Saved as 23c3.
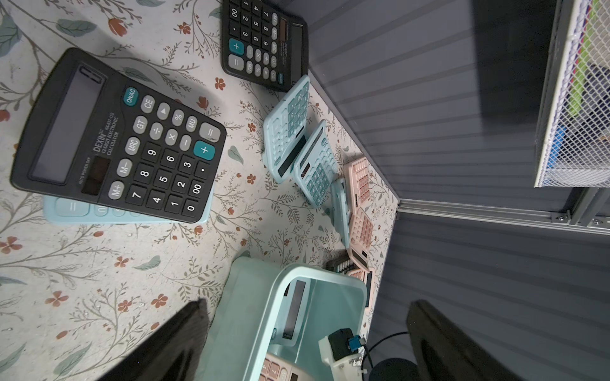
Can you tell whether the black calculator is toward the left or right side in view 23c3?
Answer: left
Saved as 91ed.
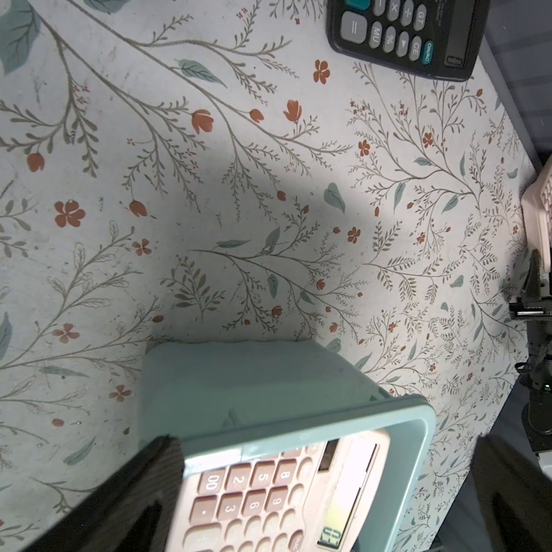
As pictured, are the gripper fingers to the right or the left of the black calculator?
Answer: left
